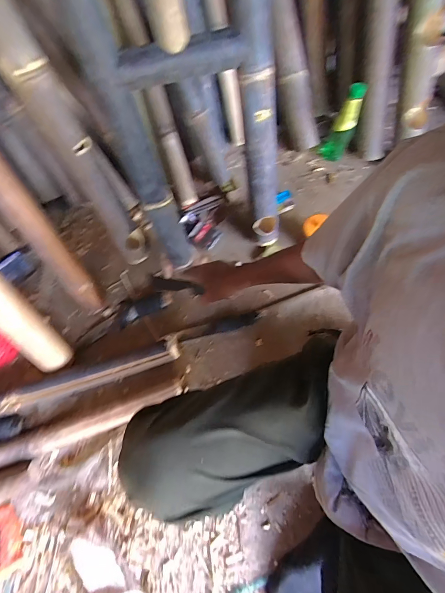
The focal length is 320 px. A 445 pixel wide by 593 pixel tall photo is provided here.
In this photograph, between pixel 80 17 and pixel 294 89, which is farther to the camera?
pixel 294 89

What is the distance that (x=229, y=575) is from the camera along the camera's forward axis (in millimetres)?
625

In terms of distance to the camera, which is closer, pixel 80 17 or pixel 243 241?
pixel 80 17

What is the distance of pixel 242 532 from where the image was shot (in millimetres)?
647

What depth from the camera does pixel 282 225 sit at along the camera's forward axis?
89.7 centimetres

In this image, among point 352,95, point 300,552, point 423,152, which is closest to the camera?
point 423,152

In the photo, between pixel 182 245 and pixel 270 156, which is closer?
pixel 270 156

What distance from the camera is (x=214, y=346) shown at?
0.782m

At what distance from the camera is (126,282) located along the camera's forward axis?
0.841 meters

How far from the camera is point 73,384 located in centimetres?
71.3

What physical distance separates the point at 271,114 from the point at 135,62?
0.254 m

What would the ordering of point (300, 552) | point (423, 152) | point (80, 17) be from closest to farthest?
1. point (423, 152)
2. point (80, 17)
3. point (300, 552)

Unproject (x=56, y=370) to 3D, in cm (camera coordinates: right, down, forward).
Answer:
(-37.7, 16.9, 72.9)

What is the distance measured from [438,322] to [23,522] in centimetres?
84.7

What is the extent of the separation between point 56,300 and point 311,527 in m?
0.785

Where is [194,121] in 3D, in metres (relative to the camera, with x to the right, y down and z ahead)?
(-0.073, -0.452, 0.829)

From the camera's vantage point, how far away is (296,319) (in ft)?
2.603

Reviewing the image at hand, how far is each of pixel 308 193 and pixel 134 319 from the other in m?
0.601

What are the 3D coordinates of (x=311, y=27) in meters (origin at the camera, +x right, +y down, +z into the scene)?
(0.230, -0.693, 0.826)

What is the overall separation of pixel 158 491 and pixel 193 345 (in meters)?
0.486

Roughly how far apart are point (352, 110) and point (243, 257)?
0.450 m

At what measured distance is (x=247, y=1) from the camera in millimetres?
493

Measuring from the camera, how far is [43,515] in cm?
67.1
